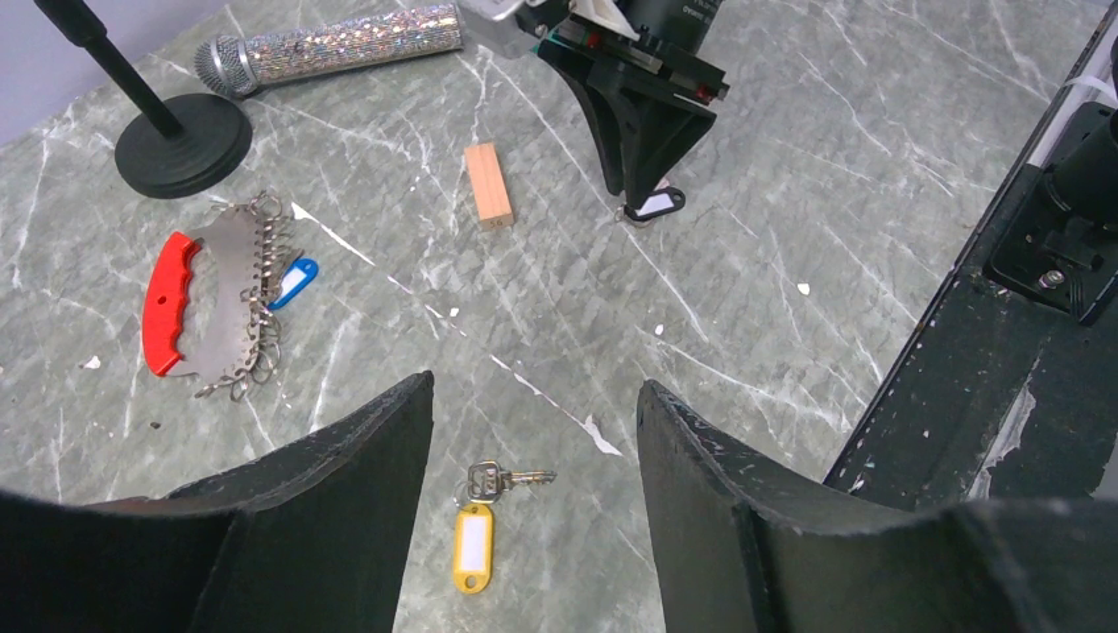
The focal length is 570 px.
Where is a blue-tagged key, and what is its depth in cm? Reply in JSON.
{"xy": [294, 281], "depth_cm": 42.0}
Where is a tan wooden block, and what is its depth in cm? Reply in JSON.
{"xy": [488, 182], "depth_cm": 43.6}
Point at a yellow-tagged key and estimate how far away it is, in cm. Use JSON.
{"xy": [475, 541], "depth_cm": 32.6}
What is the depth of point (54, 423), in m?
0.381
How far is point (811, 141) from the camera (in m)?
0.456
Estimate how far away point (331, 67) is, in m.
0.508
